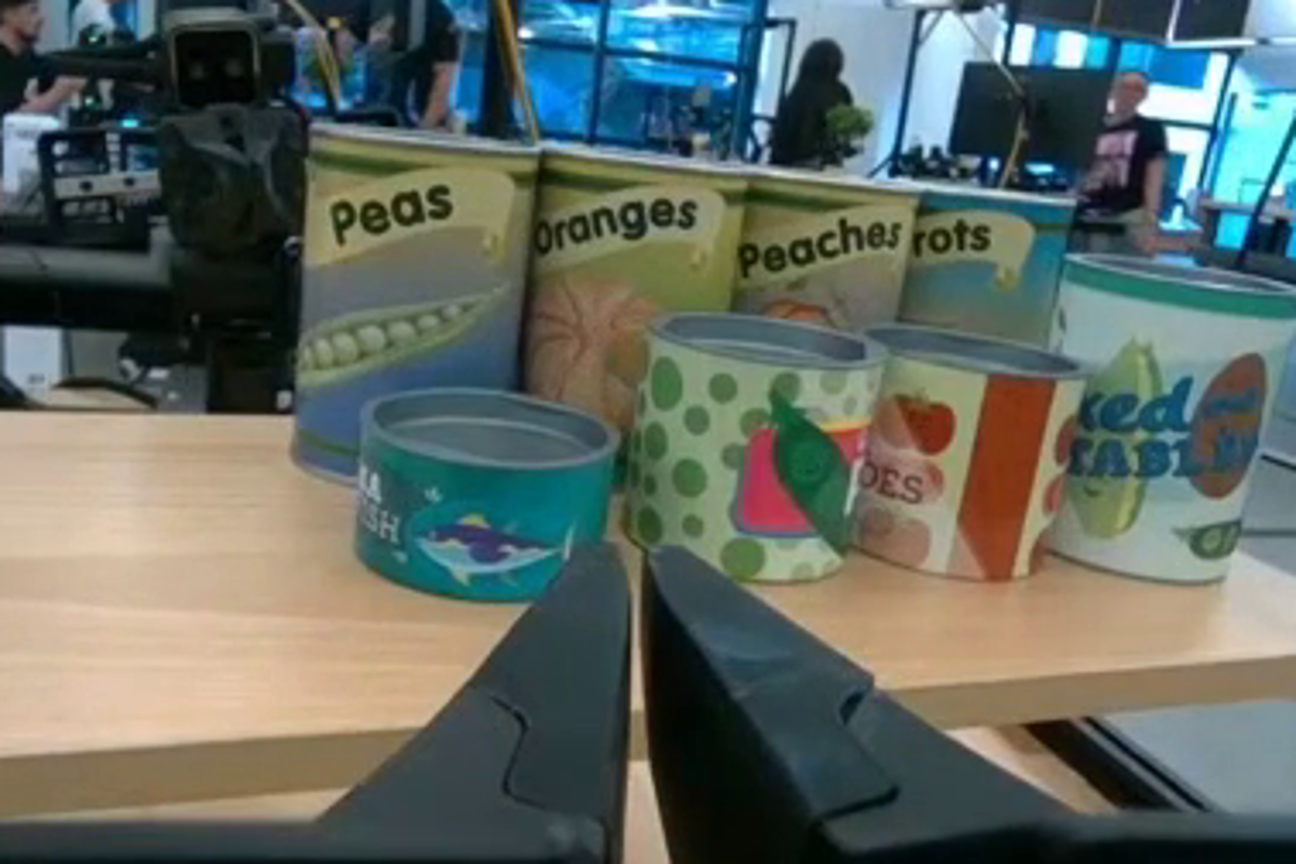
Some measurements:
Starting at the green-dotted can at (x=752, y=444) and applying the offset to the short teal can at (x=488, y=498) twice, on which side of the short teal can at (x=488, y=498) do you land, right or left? left
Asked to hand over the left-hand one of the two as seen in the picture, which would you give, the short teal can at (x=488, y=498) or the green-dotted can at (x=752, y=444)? the short teal can
